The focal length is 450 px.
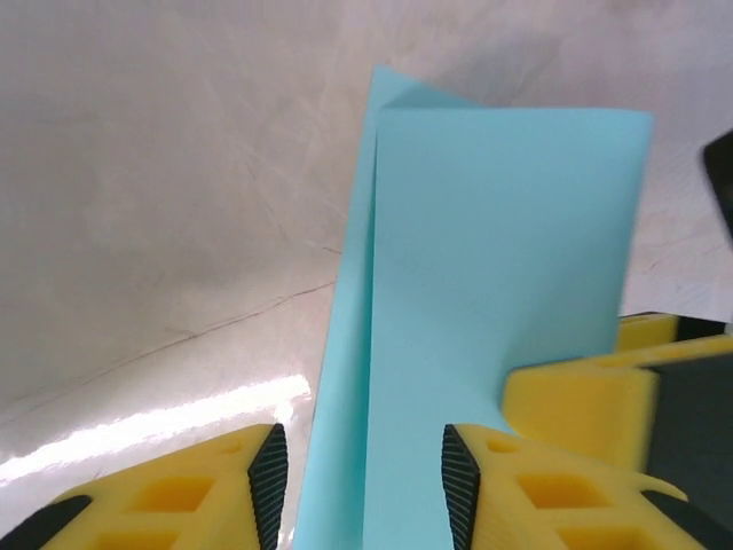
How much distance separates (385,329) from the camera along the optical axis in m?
0.127

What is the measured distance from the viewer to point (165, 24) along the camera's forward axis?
9.3cm

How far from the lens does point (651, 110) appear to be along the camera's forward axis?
0.731 ft

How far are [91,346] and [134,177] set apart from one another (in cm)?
3.8

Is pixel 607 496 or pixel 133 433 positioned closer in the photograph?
pixel 607 496

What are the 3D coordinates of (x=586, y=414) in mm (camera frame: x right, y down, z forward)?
(54, 33, 105)

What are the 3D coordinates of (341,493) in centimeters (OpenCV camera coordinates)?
(-0.6, 7.4, 15.2)

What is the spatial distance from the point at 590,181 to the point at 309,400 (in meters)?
0.104

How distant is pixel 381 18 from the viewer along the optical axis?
4.85 inches

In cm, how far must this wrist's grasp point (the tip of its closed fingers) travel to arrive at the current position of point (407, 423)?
4.3

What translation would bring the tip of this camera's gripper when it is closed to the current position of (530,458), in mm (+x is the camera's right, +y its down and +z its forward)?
(27, -6, -21)

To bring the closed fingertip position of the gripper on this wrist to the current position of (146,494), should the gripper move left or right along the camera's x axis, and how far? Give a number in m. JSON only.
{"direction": "left", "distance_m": 0.032}

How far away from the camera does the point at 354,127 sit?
12.5 cm

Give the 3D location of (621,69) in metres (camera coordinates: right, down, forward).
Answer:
(0.117, -0.093, 0.199)

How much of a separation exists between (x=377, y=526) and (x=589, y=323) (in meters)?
0.091

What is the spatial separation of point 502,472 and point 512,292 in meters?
0.070

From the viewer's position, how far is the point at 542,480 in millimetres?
69

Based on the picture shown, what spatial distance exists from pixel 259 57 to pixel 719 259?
373 millimetres

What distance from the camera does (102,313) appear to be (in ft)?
0.323

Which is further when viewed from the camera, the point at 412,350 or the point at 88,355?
the point at 412,350

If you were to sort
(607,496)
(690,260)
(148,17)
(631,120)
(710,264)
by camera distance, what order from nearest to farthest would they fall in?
(607,496), (148,17), (631,120), (690,260), (710,264)

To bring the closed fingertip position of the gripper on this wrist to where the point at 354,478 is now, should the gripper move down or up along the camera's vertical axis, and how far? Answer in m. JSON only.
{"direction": "down", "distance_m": 0.033}

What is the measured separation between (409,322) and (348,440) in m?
0.049

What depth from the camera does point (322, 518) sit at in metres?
0.149

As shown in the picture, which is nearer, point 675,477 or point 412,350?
point 675,477

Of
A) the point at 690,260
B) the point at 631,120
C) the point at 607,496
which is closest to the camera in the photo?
the point at 607,496

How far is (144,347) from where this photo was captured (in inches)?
4.14
